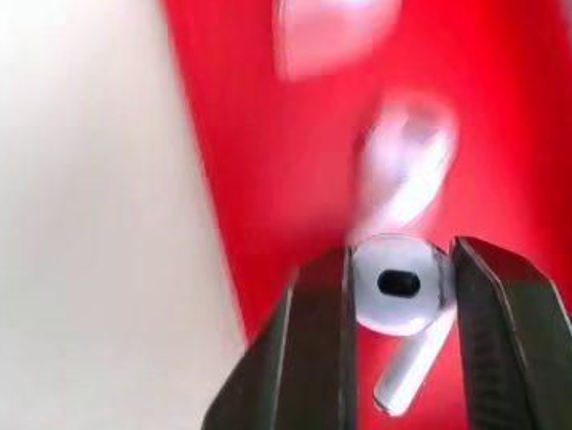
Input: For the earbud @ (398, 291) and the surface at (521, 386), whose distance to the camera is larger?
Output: earbud @ (398, 291)
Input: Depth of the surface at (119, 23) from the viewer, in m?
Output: 0.172
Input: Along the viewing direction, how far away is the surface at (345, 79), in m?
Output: 0.167
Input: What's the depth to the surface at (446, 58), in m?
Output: 0.165
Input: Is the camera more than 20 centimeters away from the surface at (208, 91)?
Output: Nope.
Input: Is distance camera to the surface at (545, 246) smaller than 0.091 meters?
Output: Nope.
